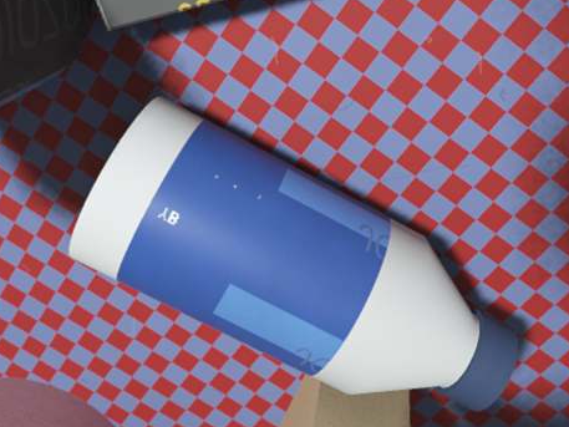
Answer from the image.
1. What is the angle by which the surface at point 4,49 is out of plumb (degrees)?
0 degrees
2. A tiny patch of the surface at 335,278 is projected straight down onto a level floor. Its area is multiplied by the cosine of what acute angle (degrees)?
35 degrees
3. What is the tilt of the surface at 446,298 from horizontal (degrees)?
70 degrees
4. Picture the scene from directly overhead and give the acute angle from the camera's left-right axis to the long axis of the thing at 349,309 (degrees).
27 degrees
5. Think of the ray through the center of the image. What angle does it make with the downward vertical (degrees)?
28 degrees
